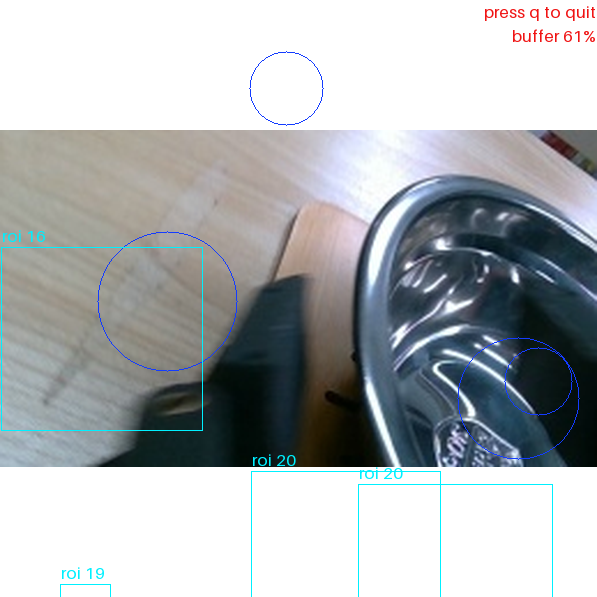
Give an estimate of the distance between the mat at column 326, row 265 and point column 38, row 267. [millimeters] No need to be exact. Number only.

80

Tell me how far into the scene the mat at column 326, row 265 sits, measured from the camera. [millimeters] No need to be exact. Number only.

165

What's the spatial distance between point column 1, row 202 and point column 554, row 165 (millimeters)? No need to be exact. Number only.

325

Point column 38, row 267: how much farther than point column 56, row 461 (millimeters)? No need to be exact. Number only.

21

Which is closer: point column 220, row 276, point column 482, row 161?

point column 220, row 276

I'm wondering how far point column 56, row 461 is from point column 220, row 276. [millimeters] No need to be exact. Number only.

63

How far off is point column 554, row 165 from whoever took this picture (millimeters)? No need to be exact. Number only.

327

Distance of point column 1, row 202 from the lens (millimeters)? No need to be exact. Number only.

134

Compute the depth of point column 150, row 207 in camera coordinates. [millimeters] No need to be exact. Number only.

153

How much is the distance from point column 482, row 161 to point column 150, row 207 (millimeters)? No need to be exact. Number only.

202

